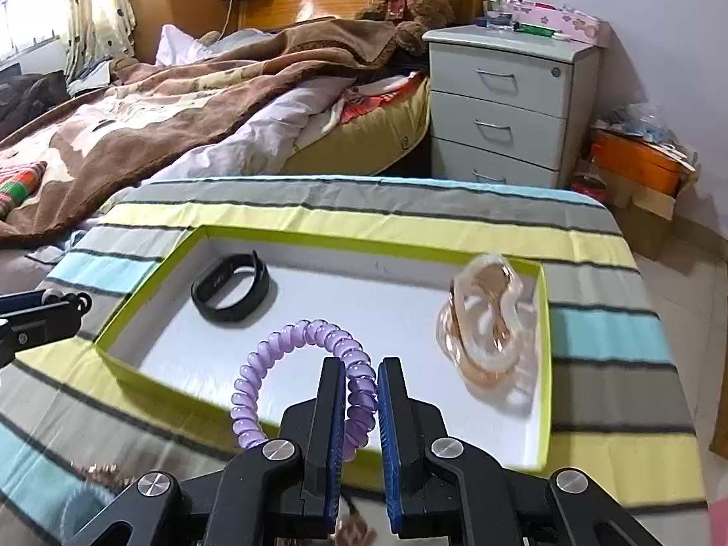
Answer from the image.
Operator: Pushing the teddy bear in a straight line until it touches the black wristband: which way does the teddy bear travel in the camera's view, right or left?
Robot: left
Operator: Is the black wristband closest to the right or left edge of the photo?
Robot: left
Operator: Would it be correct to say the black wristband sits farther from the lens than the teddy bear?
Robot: no
